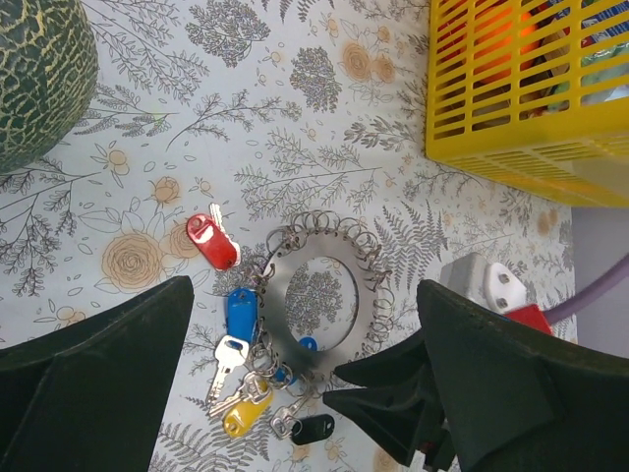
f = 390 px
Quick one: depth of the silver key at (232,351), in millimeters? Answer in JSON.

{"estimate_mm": 305}

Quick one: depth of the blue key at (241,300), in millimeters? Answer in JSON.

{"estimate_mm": 303}

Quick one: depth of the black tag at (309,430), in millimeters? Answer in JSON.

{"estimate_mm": 342}

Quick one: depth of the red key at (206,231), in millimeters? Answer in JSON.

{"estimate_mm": 294}

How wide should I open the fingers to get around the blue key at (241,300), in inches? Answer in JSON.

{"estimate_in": 0.9}

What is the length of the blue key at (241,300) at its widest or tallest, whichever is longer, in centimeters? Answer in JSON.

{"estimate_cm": 4.1}

